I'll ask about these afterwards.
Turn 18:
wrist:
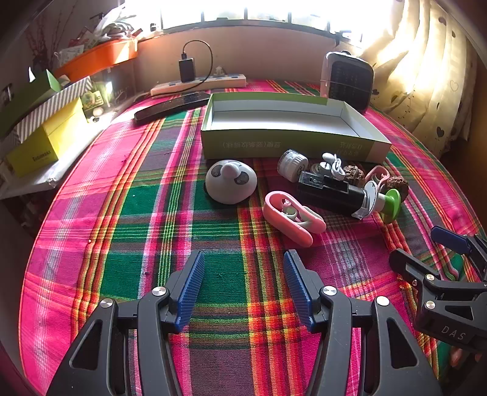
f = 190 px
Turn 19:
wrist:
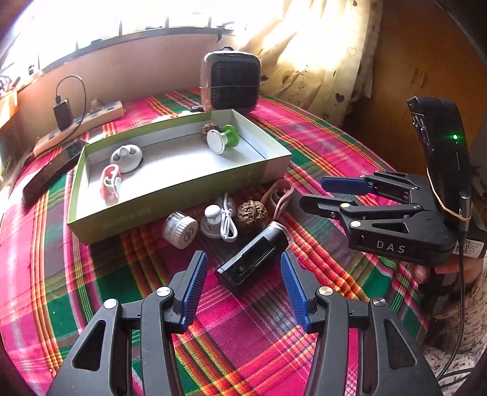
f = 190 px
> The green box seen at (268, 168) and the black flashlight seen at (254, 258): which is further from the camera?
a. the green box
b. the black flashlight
a
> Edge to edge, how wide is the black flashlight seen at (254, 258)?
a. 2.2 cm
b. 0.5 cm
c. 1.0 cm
a
